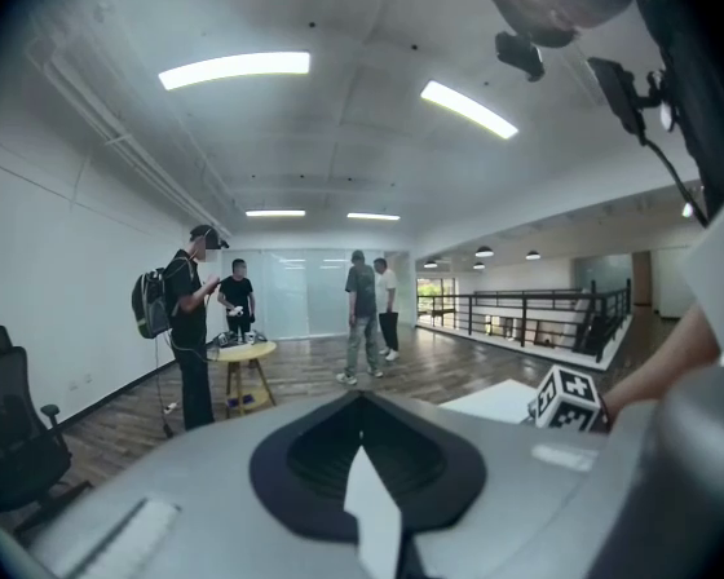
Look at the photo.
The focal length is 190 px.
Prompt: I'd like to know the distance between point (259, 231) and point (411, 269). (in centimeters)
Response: It comes to 387.3 centimeters.

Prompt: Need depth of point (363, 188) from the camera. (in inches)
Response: Somewhere near 152.3 inches.

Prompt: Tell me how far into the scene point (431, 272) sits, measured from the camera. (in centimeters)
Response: 515.9 centimeters from the camera.

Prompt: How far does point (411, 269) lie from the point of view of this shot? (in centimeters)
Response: Point (411, 269) sits about 514.9 centimeters away.

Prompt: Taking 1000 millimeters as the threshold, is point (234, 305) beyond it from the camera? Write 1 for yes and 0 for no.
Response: 1

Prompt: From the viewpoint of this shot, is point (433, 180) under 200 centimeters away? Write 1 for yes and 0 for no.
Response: 0

